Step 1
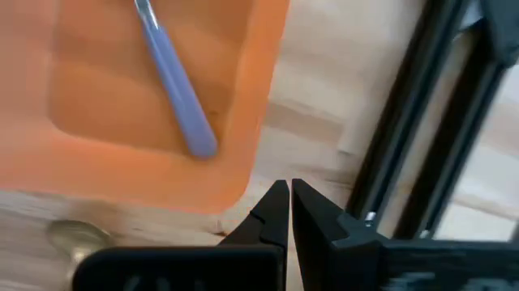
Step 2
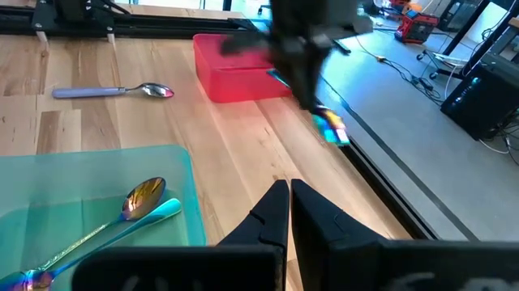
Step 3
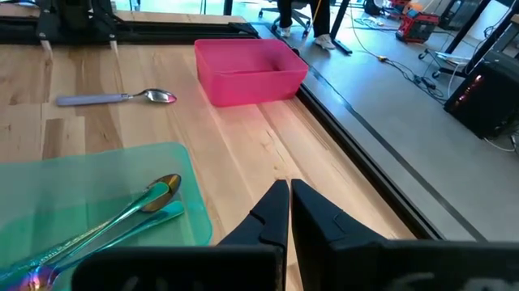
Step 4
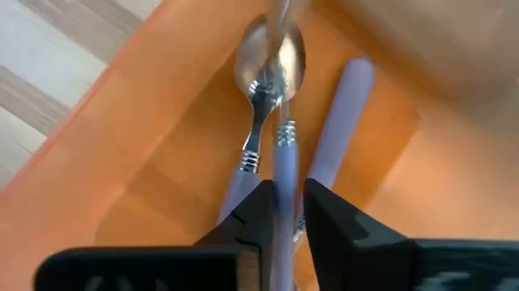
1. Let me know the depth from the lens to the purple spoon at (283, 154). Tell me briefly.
About 0.117 m.
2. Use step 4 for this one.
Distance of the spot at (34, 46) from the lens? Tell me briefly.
Around 0.122 m.
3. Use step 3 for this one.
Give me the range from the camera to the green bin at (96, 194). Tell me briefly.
Somewhere near 0.281 m.
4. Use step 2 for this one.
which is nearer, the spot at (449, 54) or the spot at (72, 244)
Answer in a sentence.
The spot at (72, 244) is nearer.
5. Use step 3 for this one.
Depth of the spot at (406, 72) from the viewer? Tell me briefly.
About 2.962 m from the camera.
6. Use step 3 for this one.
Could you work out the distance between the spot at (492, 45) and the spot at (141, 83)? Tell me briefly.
About 3.318 m apart.
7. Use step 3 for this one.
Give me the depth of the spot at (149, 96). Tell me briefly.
Estimated at 0.424 m.
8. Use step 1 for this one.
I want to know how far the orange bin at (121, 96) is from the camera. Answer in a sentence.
It's about 0.161 m away.
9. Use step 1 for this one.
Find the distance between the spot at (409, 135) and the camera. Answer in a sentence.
It's 0.190 m away.
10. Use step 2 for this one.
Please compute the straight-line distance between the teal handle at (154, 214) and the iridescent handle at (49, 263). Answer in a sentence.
It comes to 0.093 m.
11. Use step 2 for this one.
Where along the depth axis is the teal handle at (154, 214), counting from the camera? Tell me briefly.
0.268 m, roughly.
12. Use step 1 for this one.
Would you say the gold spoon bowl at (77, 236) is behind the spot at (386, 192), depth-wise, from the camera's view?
no
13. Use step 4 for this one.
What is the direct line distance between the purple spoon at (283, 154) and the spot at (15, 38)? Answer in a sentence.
It comes to 0.135 m.
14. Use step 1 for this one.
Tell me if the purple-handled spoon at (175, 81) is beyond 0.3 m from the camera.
no
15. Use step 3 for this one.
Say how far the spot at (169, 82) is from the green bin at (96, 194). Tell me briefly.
~0.256 m
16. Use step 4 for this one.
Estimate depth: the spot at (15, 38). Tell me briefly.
Maybe 0.120 m.
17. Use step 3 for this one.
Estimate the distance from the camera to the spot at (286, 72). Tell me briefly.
Depth: 0.456 m.
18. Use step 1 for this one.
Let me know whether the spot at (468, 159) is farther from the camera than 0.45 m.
no
